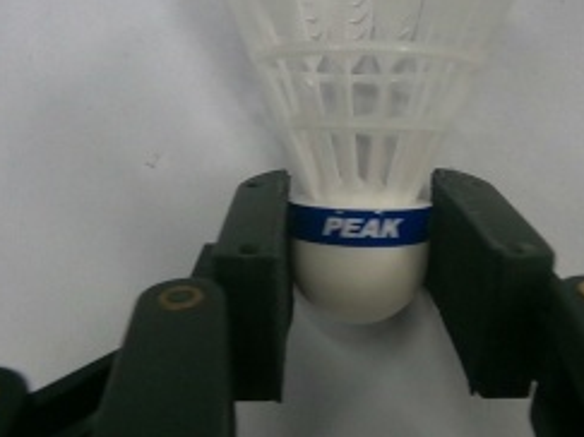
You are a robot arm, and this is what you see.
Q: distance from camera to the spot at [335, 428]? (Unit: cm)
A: 10.6 centimetres
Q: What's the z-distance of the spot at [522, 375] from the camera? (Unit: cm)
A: 7.6 centimetres
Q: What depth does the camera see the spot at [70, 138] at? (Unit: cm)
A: 11.9 centimetres
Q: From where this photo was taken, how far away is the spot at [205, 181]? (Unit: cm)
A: 11.5 centimetres
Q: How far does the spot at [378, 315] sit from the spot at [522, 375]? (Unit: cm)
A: 2.3 centimetres
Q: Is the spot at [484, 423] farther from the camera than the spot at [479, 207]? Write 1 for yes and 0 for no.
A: 1
